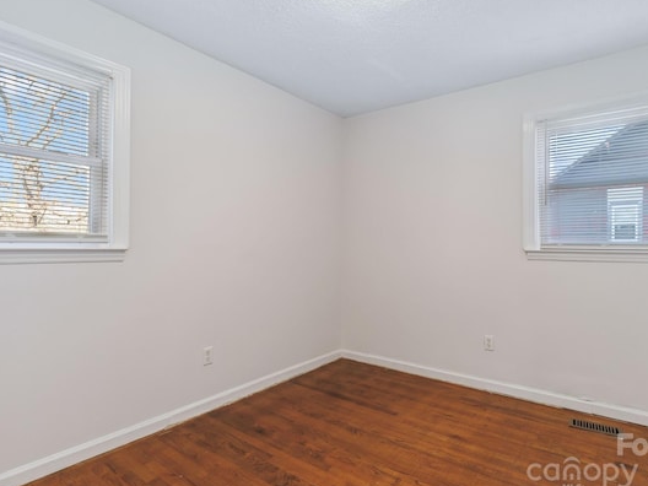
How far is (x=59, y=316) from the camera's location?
6.71ft

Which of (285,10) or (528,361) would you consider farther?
(528,361)

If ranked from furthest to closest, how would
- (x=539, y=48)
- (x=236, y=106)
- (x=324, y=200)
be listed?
(x=324, y=200)
(x=236, y=106)
(x=539, y=48)

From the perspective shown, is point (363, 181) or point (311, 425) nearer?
point (311, 425)

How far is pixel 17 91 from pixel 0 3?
385 millimetres

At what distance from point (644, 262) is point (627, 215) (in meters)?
0.33

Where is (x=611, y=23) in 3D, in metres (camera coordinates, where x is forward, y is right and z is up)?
(2.07, 1.70, 1.29)

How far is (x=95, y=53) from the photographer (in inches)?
85.0

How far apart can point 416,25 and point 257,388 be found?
9.28 feet

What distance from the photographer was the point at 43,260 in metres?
1.99

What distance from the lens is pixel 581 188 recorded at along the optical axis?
8.36 feet

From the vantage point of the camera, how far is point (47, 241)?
203 centimetres

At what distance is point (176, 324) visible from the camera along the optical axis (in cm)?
253

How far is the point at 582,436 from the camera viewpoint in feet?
7.18

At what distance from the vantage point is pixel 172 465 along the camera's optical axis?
204 cm

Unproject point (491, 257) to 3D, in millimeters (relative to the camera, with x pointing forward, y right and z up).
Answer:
(2925, 1366, -114)

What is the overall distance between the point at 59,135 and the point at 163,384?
1.57 meters

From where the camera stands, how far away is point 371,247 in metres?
3.69

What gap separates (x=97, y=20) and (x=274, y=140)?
1373 mm

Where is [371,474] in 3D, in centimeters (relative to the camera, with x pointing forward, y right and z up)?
(192, 25, -120)

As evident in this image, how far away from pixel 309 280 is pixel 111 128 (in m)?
2.00

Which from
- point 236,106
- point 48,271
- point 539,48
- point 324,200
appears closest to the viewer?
point 48,271

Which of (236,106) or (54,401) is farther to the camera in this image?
(236,106)
